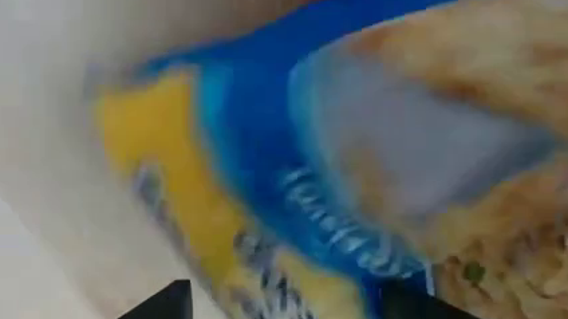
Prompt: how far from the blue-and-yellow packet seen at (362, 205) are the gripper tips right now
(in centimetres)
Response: 2.8 centimetres

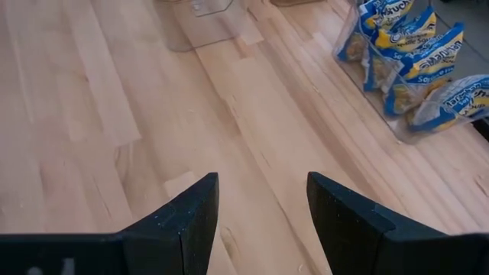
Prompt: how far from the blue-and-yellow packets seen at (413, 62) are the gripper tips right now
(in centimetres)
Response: 37.5 centimetres

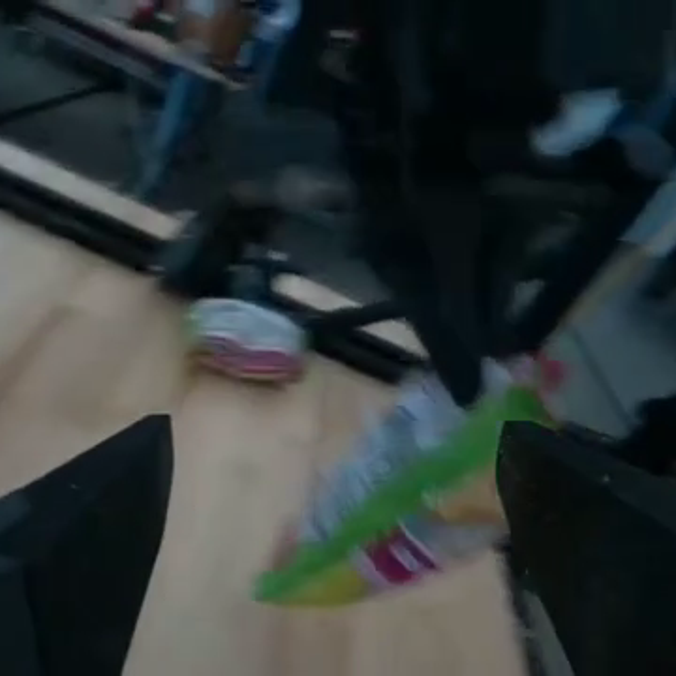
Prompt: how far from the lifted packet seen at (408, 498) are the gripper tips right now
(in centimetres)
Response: 10.7 centimetres

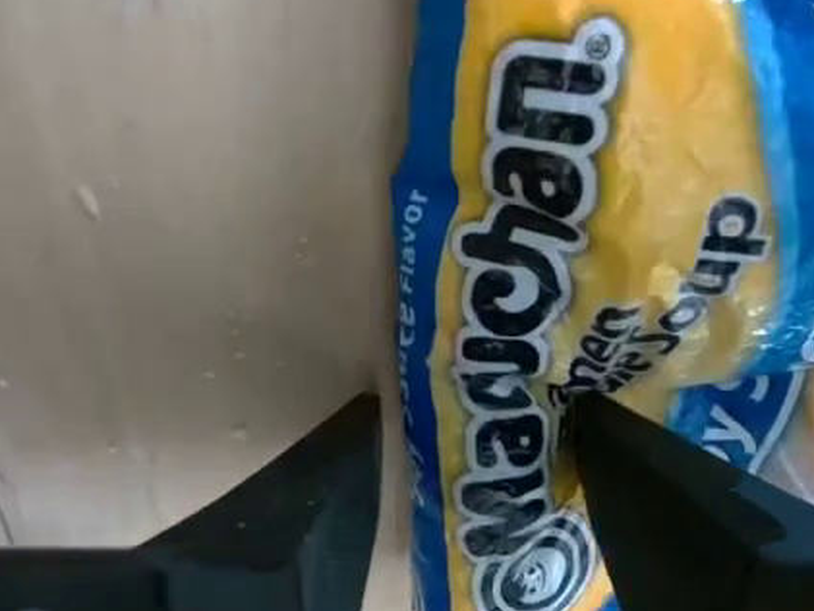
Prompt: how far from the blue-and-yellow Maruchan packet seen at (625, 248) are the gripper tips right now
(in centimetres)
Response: 4.1 centimetres

